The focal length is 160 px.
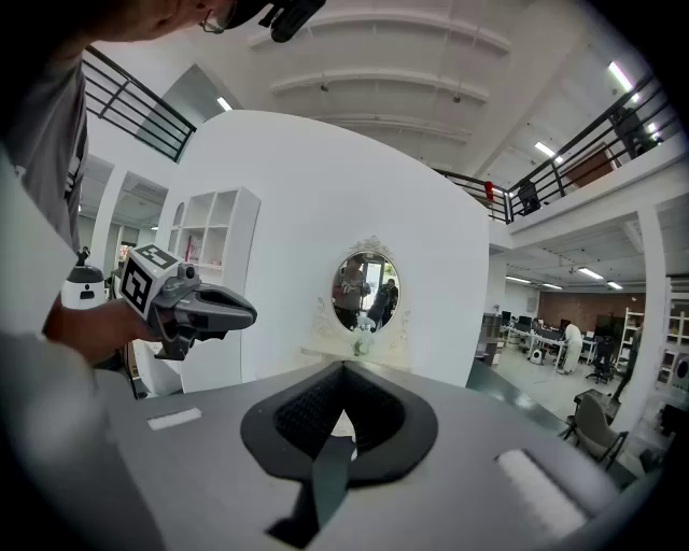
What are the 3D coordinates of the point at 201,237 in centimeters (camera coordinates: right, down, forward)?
(-123.7, -36.5, 112.1)

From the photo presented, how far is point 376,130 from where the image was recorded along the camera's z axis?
126.01 inches

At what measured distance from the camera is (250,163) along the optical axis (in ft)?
3.993

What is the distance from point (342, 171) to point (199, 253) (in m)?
1.377

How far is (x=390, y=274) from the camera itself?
1.084 metres

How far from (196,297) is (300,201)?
3.735ft

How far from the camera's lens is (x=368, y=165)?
1103 millimetres

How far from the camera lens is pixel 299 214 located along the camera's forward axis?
1.150m

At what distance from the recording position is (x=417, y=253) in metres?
1.072

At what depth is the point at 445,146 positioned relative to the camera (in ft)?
10.184

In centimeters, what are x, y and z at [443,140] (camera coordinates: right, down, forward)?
(259.2, -365.7, 310.4)

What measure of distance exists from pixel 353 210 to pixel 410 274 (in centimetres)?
60.7

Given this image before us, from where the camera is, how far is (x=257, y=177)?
1.204 meters

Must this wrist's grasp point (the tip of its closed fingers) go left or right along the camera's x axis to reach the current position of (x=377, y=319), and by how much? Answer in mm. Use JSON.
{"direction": "right", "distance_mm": 235}

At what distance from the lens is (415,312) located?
1.071 m

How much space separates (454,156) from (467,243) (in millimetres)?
3967

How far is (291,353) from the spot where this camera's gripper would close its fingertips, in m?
1.224

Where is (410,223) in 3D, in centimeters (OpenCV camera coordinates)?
(47.2, -39.9, 107.6)

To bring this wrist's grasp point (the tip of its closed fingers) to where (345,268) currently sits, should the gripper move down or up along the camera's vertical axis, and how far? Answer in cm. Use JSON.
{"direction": "up", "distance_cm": 12.7}

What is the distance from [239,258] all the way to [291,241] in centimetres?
44.0

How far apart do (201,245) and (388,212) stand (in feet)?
5.012

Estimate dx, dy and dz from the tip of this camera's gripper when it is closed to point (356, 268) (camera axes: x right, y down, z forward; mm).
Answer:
(93, -126, 1004)
